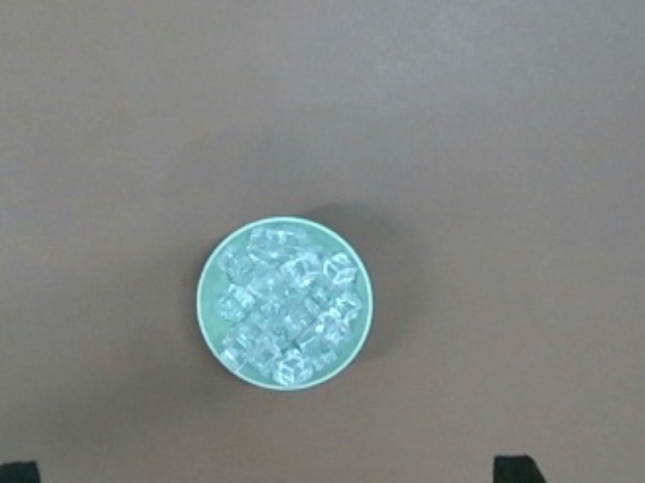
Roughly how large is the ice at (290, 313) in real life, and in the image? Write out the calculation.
Real size ≈ 12.3 cm
Edges: (290, 227), (290, 385)
Apparent size = 385 - 227 = 158 px
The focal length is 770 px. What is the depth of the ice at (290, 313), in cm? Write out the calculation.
Distance = focal length · real size / apparent size = 770 · 12.3 / 158 = 59.9 cm
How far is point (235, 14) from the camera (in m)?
0.613
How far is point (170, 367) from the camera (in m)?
0.642
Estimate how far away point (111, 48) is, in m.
0.618
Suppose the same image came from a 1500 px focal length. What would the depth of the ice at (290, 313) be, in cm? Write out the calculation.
Distance = focal length · real size / apparent size = 1500 · 12.3 / 158 = 116.8 cm
